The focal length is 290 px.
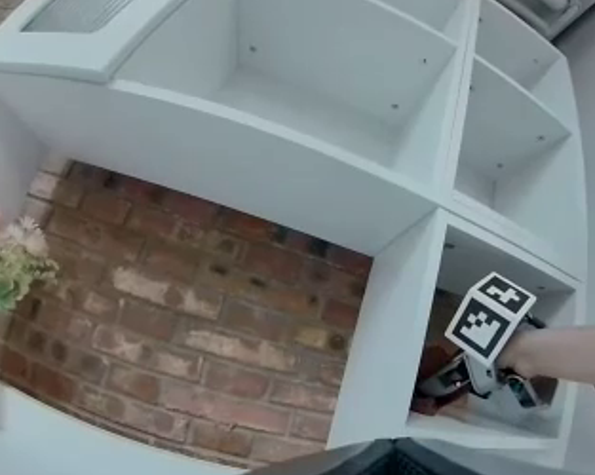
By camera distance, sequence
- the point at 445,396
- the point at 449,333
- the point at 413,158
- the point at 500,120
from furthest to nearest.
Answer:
the point at 500,120, the point at 413,158, the point at 445,396, the point at 449,333

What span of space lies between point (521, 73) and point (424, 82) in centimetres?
40.3

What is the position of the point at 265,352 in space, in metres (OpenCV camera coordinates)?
(-0.068, 0.212, 0.526)

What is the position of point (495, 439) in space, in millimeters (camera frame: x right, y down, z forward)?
(215, 230, 221)

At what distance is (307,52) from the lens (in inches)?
21.90

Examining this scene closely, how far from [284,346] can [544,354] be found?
44.1cm

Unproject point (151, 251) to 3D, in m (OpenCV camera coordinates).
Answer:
(-0.286, 0.020, 0.572)

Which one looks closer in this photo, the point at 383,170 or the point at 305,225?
the point at 383,170

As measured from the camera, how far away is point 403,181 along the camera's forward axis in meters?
0.306

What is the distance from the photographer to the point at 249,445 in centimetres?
46.7

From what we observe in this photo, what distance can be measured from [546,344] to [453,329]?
0.341 ft

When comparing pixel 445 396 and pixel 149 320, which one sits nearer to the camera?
pixel 445 396

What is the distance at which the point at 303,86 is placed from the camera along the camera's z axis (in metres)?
0.639

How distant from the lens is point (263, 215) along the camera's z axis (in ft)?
1.738

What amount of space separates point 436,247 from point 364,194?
0.111 meters

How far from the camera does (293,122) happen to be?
613mm

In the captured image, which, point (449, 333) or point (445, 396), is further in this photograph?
point (445, 396)

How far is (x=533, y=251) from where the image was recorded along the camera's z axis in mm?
300

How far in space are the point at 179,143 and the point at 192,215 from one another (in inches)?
9.09

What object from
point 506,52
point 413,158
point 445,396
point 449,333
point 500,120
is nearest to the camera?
point 449,333

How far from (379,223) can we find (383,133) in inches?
12.61

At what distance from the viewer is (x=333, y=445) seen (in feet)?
1.216

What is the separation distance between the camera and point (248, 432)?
1.560ft
